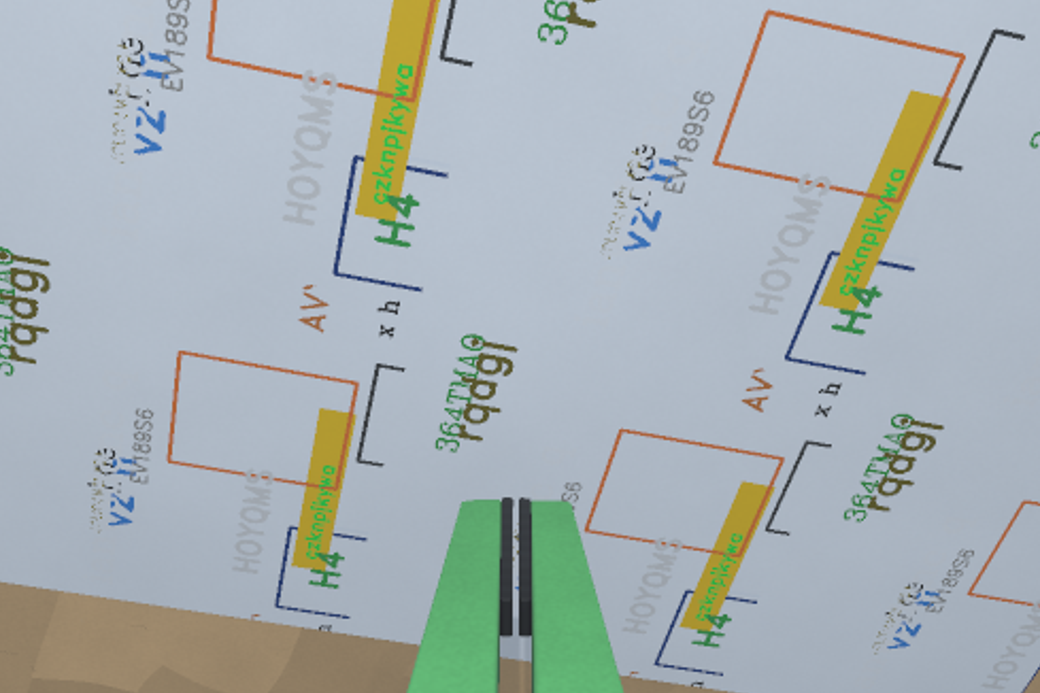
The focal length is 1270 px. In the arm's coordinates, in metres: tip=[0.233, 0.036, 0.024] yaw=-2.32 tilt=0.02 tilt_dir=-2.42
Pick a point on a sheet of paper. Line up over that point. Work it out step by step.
Sheet of paper: pixel (479, 220)
Going straight down, the gripper lands at: (512, 348)
Gap right in the picture ≈ -0.005 m
Gap up in the picture ≈ 0.025 m
Picture right, in the arm's axes = (cos(yaw), sin(yaw)) = (cos(-2.32), sin(-2.32)) = (-0.681, -0.732)
Picture up, in the arm's axes = (-sin(yaw), cos(yaw)) = (0.732, -0.681)
Move = gap right × picture right + gap up × picture up = -0.005 × (-0.681, -0.732) + 0.025 × (0.732, -0.681) = (0.022, -0.013) m
Target = tip + move = (0.233, 0.036) + (0.022, -0.013) = (0.255, 0.023) m
Distance to move = √(0.022² + (-0.013)²) = 0.026 m
Lined up to begin with (within 0.02 m)? 0.026 ≥ 0.02, so no
